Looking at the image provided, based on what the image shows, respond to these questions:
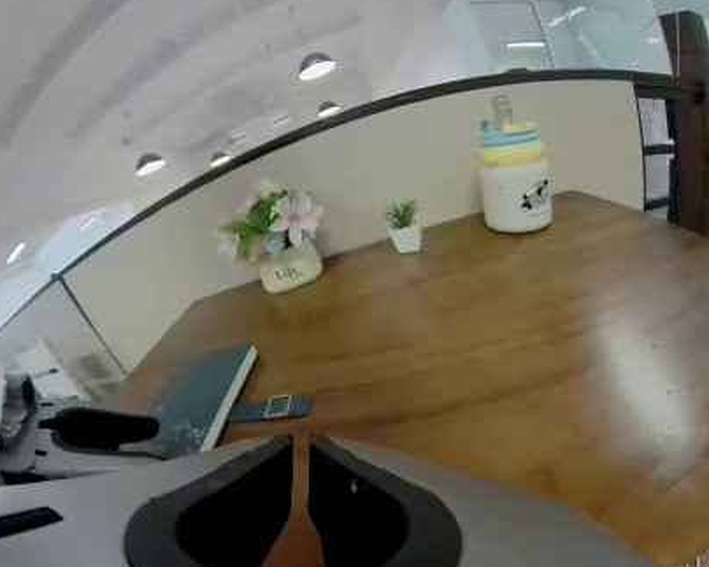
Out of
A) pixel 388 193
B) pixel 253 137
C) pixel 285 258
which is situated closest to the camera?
pixel 285 258

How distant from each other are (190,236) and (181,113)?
522.9 centimetres

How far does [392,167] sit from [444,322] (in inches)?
14.41

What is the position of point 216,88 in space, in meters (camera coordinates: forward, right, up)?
(3.797, -2.287, 3.596)

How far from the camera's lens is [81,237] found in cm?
318.6

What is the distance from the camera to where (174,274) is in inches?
23.31

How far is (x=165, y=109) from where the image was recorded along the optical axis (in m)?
3.471

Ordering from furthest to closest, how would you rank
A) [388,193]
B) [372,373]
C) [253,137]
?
1. [253,137]
2. [388,193]
3. [372,373]

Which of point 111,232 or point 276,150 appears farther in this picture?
point 111,232

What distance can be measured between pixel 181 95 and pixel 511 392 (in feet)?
18.225

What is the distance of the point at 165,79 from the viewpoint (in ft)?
9.821

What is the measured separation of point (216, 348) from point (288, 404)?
20.6cm

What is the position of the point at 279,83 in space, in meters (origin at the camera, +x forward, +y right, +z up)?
(4.183, -1.211, 3.742)

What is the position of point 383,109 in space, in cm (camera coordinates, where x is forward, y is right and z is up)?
(48.2, 6.7, 33.9)

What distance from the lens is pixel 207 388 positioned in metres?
0.255

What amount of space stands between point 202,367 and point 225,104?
18.427 feet

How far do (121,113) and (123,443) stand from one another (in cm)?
540.8

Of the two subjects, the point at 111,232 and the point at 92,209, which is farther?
the point at 92,209

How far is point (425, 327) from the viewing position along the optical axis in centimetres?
28.2

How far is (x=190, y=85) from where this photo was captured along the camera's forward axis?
11.146 ft

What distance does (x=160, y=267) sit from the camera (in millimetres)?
582

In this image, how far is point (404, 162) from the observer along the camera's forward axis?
522mm

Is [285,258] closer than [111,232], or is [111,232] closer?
[285,258]
